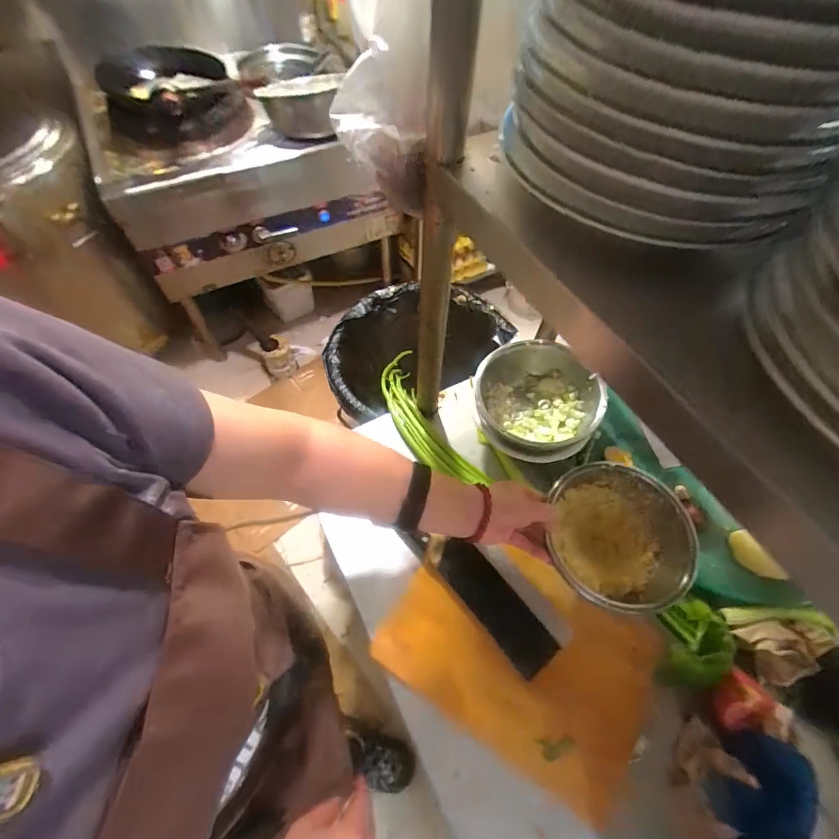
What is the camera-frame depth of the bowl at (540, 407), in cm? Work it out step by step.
Opposite edges: (474, 399), (607, 399)
True size parallel to the image plane ≈ 21.7 cm
Size in pixels = 607 - 474 = 133 px
Focal length ≈ 410 px
Depth = focal length × true size / size in pixels = 410 × 21.7 / 133 = 66.9 cm
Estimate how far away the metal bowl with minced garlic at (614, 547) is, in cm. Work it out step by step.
Opposite edges: (621, 464), (621, 613)
True size parallel to the image plane ≈ 18.8 cm
Size in pixels = 613 - 464 = 149 px
Depth = focal length × true size / size in pixels = 410 × 18.8 / 149 = 51.7 cm
